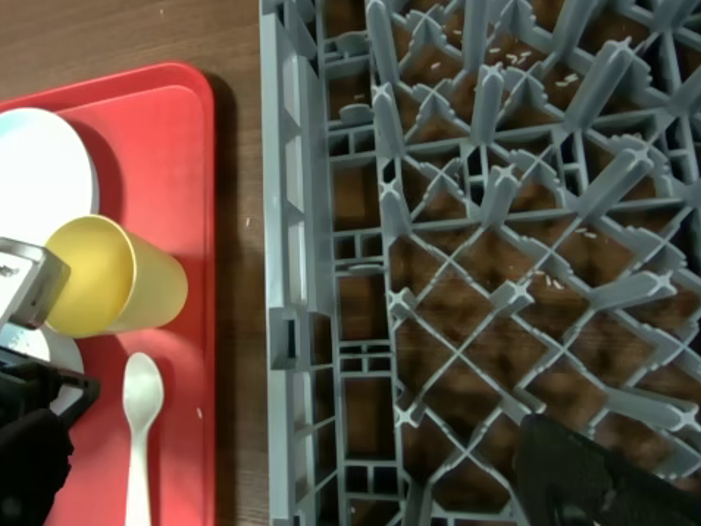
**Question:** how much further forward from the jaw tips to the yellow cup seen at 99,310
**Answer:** 208 millimeters forward.

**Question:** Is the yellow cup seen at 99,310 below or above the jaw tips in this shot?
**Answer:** In the shot, the yellow cup seen at 99,310 is above the jaw tips.

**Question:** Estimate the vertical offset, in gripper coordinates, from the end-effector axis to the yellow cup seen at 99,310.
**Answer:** It's 95 millimeters down in the gripper's frame.

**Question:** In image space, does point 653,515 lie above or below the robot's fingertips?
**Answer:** In the photo, point 653,515 is below the robot's fingertips.

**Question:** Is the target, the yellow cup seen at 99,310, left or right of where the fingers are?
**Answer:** For the yellow cup seen at 99,310, it's left.

